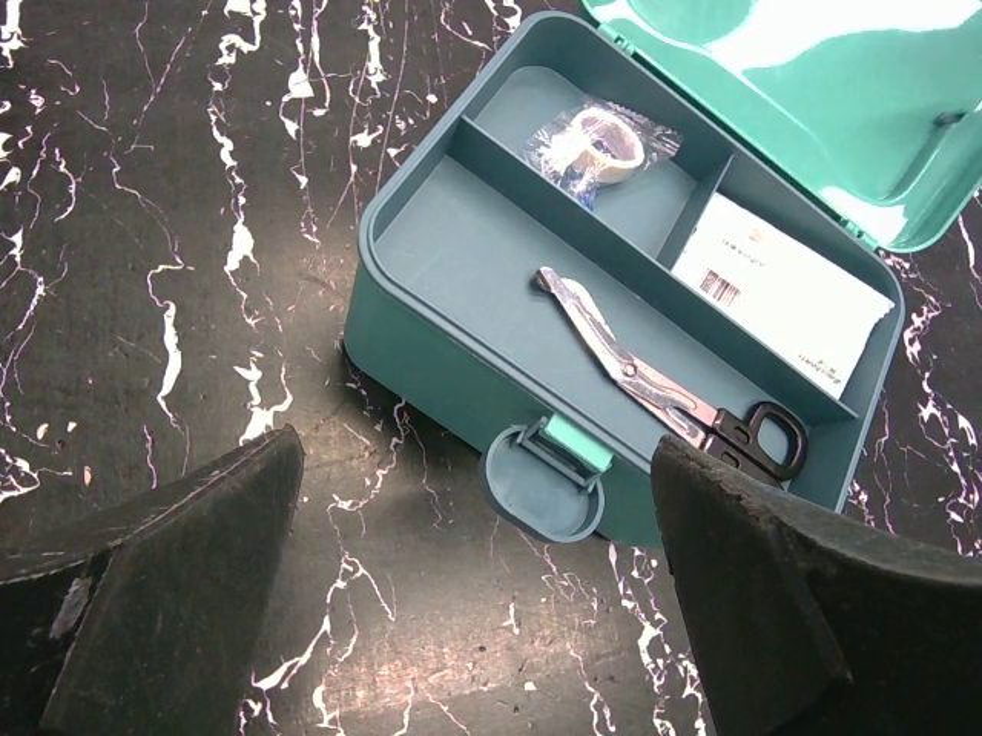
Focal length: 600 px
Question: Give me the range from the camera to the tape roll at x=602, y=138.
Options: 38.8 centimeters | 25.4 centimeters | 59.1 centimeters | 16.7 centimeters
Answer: 25.4 centimeters

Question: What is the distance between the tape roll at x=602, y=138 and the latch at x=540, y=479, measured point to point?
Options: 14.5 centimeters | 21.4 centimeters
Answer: 14.5 centimeters

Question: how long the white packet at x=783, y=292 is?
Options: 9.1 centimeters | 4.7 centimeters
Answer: 9.1 centimeters

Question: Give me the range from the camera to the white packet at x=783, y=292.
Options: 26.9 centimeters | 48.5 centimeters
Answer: 26.9 centimeters

